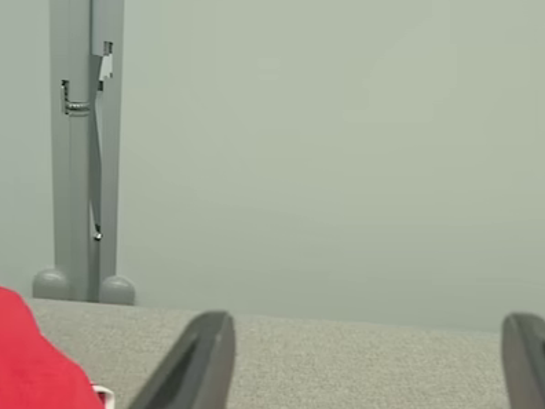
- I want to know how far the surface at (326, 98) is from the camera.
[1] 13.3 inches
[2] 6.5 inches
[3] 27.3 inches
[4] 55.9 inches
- 3
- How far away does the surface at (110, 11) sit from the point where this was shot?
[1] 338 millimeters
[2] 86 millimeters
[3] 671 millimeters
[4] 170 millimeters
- 3
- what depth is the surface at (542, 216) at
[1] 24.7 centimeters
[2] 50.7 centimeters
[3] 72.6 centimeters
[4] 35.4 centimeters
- 3
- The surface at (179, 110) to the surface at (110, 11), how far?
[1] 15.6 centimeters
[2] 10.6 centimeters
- 2
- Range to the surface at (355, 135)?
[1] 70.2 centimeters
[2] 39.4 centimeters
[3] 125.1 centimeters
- 1
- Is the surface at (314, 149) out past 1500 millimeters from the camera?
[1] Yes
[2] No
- 2
